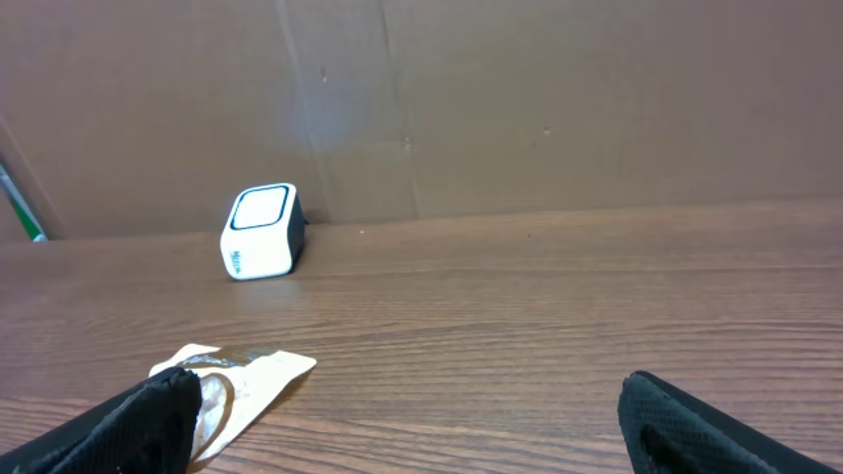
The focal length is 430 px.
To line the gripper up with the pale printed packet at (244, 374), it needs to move 16.1 centimetres to the left.
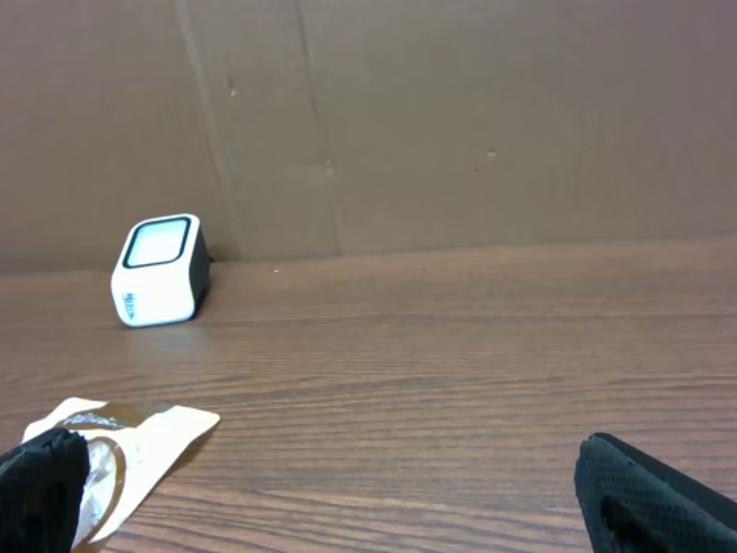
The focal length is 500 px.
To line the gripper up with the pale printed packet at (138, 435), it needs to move 16.2 centimetres to the left.
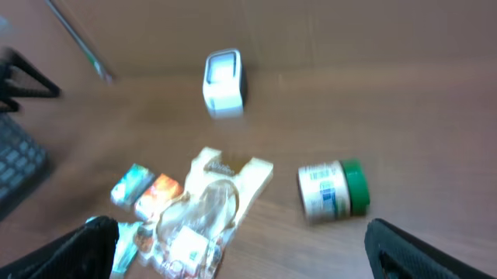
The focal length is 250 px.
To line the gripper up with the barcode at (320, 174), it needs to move 9.5 centimetres to the right.
